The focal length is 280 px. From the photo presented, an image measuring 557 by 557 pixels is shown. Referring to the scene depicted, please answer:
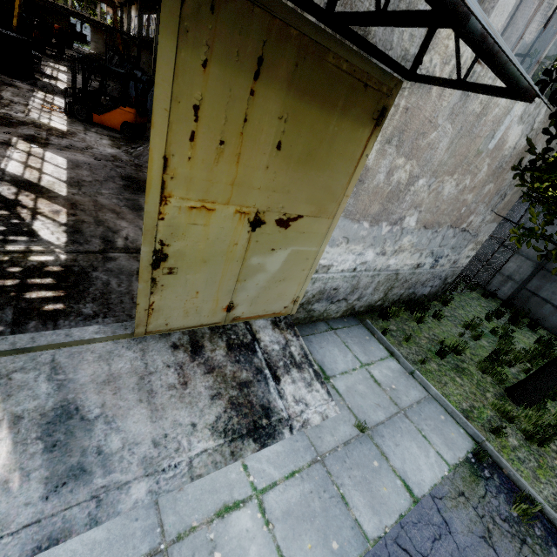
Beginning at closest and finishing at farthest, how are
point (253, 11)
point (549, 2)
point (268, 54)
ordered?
point (253, 11), point (268, 54), point (549, 2)

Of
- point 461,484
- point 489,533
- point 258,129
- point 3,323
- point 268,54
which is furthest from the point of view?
point 461,484

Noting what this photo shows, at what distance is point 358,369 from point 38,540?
4.74 metres

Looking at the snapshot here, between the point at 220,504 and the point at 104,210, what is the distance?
20.6 ft

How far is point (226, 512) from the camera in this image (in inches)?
117

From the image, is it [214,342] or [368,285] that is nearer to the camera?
[214,342]

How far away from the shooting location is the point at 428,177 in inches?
198

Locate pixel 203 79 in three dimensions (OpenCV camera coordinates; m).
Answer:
(-0.67, -1.77, 2.48)

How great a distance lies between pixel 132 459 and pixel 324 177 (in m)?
4.08

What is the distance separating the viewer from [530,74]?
4941mm

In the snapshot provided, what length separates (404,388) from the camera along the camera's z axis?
17.7 feet

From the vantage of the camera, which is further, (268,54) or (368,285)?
(368,285)

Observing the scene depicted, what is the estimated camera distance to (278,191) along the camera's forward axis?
3.59 metres

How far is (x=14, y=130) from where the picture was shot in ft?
28.2

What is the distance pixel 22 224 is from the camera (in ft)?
16.6

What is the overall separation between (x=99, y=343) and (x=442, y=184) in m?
6.38

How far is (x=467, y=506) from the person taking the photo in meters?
3.88

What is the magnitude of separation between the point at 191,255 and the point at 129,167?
7.59 metres

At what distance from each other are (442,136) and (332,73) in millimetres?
2591

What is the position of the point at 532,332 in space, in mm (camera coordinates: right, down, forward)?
(8996, 1929, 9875)

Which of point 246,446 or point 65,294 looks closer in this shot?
point 246,446

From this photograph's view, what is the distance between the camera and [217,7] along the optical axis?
224 cm

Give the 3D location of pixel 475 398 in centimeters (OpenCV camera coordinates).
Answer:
(416, 253, 588)
